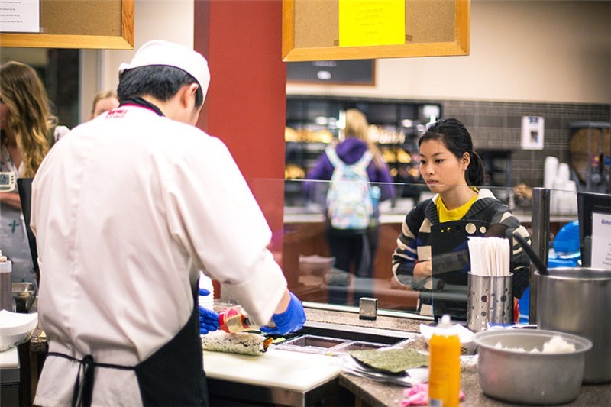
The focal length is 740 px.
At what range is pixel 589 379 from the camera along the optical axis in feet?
6.23

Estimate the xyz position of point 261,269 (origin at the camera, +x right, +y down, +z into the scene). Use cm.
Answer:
(-10, 16, 177)

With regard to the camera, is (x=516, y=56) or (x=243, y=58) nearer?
(x=243, y=58)

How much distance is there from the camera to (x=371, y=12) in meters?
2.67

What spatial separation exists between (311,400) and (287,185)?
122 centimetres

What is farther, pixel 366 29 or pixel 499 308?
pixel 366 29

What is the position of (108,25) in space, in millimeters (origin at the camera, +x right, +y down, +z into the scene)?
(-763, -690, 2875)

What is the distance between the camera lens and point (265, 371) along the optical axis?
6.63 feet

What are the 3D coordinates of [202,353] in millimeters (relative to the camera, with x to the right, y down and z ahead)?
(-276, 405, 1994)

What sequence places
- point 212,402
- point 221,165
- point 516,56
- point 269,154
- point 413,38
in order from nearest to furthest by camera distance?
point 221,165
point 212,402
point 413,38
point 269,154
point 516,56

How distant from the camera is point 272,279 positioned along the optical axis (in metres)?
1.81

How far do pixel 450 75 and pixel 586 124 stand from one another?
1522mm

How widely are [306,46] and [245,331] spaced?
1.10 meters

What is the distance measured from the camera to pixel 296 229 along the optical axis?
3.29 meters

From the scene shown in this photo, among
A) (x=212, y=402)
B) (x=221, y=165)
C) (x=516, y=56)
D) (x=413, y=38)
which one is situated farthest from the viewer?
(x=516, y=56)

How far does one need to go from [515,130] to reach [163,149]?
284 inches

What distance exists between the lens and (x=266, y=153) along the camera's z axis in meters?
3.12

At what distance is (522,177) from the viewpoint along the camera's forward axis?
849 cm

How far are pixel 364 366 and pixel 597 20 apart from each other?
7.40 meters

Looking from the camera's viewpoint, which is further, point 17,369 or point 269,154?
point 269,154

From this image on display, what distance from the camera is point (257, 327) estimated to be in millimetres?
2400

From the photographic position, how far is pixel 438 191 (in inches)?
103

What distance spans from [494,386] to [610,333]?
393mm
